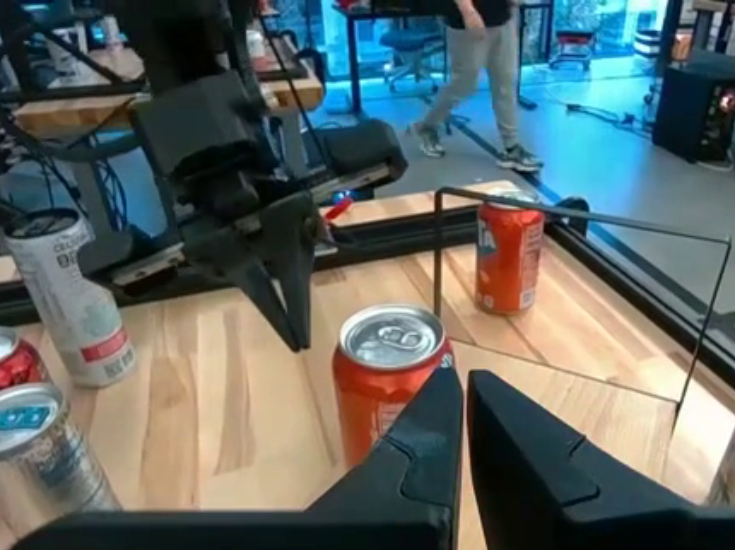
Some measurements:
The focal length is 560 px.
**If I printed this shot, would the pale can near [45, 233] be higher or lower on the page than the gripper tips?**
higher

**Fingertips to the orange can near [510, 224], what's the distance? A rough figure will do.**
about 44 cm

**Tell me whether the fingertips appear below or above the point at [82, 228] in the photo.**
below

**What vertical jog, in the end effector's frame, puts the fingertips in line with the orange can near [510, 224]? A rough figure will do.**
6 cm down

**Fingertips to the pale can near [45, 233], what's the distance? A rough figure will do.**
about 45 cm

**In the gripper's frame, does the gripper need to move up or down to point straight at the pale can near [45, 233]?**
down

